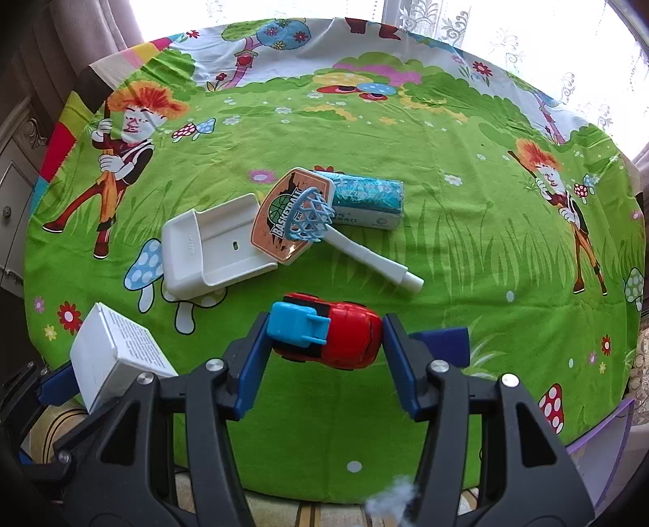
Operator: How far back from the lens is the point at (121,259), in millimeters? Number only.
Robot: 172
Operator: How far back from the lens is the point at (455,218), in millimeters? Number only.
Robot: 202
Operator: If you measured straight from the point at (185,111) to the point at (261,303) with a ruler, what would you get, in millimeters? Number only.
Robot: 305
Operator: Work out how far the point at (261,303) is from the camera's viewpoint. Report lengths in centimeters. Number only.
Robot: 16.5
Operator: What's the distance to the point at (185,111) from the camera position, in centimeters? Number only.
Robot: 27.3
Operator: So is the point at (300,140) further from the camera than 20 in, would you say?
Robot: No
